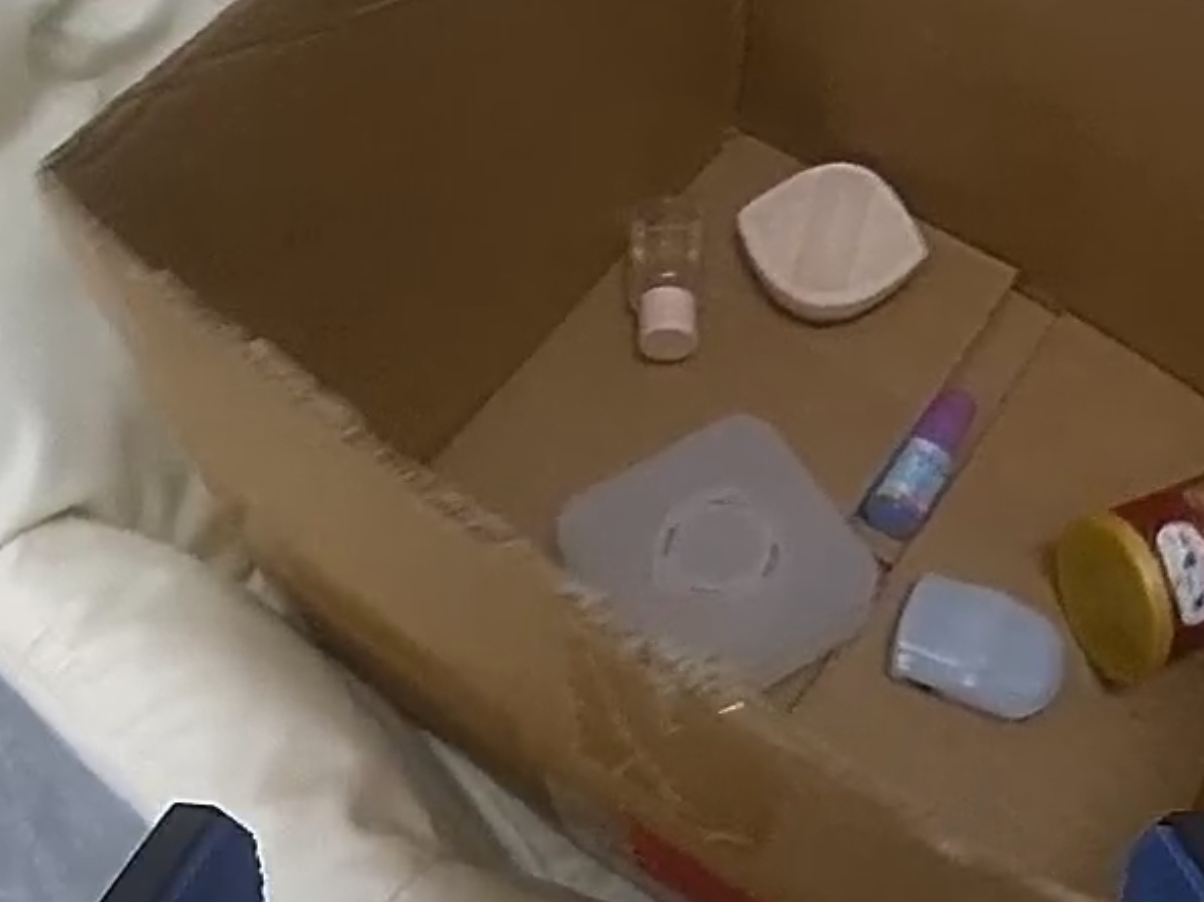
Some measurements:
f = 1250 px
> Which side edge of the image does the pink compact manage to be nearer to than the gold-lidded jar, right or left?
Left.
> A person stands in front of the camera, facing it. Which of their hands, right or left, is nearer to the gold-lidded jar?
Left.
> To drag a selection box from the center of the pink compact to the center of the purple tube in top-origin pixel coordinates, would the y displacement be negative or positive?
Positive.
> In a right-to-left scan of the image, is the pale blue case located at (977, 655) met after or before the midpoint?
Before.
